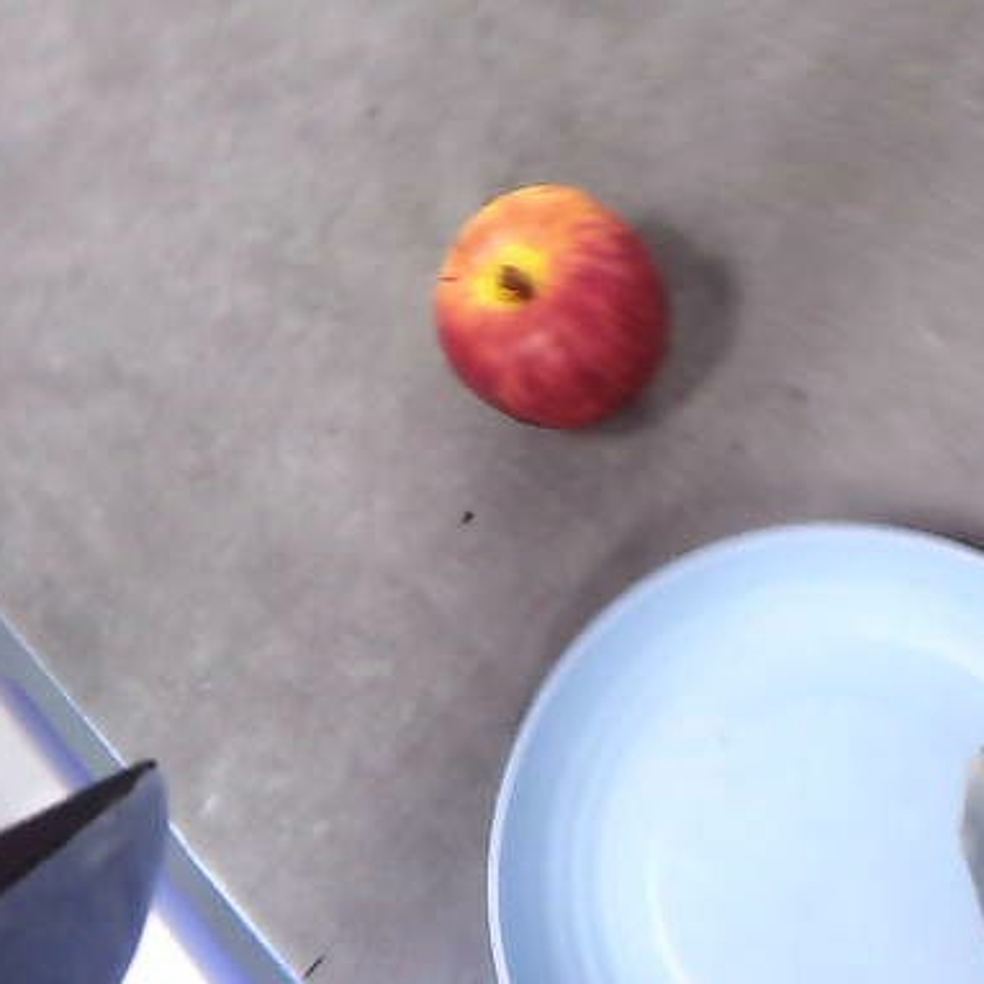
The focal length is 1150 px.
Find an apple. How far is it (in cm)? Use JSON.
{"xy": [553, 304], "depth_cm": 34.5}
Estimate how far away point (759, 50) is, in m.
0.411
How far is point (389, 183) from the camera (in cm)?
44.9
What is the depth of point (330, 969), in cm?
38.3
